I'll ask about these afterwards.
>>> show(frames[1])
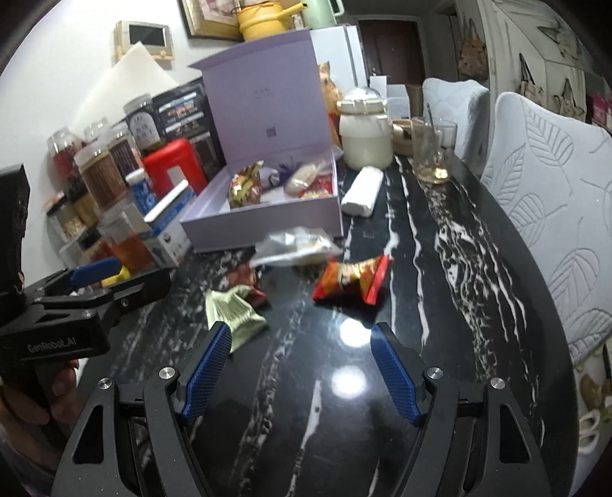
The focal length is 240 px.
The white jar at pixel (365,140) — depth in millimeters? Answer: 364
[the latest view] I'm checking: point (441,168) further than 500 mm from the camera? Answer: No
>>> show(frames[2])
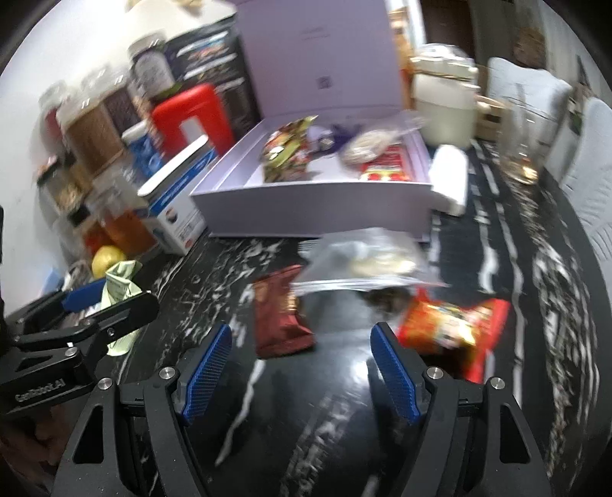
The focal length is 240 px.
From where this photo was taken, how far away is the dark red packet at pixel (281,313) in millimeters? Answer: 160
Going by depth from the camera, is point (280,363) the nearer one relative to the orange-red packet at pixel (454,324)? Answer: No
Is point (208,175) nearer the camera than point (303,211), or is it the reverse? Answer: point (303,211)
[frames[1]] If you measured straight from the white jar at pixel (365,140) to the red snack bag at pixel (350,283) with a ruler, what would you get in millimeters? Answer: 290
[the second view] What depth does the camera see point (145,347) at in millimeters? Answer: 173
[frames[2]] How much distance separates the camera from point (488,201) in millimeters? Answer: 198
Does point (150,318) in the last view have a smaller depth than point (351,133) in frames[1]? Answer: Yes
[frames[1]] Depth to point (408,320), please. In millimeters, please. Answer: 192
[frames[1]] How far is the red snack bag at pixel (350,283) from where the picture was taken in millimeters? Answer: 200
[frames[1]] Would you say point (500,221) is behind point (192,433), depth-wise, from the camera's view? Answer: Yes
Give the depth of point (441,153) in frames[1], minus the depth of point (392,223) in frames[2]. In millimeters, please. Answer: 130
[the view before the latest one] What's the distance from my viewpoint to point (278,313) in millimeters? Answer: 228
